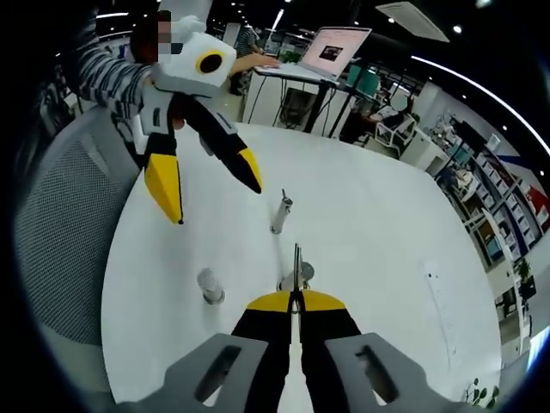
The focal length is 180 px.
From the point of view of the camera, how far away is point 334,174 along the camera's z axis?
0.417m

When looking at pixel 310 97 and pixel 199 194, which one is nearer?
pixel 199 194

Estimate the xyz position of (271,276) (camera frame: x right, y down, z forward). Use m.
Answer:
(-0.018, 0.083, 0.220)

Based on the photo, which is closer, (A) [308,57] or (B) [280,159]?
(B) [280,159]

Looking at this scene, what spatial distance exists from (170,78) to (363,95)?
1.797 m

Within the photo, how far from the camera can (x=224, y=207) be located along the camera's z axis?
0.267 meters

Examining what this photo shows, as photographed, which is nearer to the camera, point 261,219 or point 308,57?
point 261,219

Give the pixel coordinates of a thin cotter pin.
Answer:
[296,266]

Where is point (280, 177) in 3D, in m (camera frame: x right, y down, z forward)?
(-0.010, -0.064, 0.349)

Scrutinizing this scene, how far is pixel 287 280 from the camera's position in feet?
0.639

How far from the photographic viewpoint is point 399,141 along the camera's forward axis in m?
2.899

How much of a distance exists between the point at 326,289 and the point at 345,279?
0.122 feet

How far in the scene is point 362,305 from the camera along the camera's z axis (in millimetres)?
223

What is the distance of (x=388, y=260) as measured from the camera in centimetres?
29.3

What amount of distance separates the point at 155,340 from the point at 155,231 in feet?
0.481

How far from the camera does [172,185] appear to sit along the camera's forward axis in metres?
0.088

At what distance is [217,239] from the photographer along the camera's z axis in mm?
230

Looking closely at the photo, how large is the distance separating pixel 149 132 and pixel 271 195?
0.236 m
